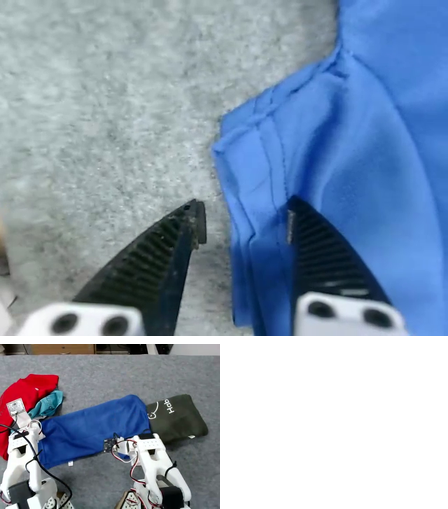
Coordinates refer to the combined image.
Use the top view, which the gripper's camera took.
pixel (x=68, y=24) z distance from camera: 9.4 cm
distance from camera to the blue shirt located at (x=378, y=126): 10.2 cm
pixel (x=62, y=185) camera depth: 12.0 cm
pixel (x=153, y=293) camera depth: 8.5 cm
